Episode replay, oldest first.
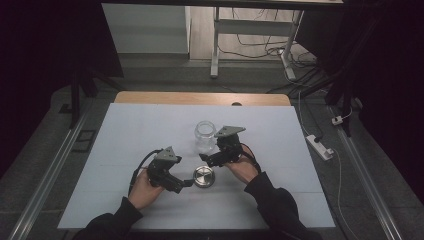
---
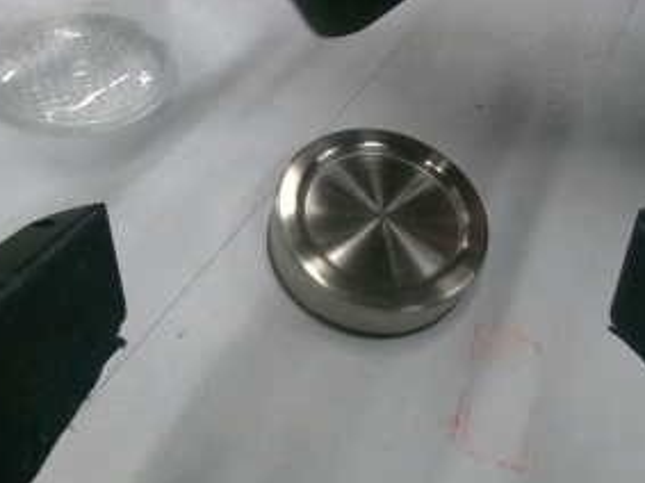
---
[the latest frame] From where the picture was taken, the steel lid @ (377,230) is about 6 inches away.
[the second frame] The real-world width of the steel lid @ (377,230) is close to 3 inches.
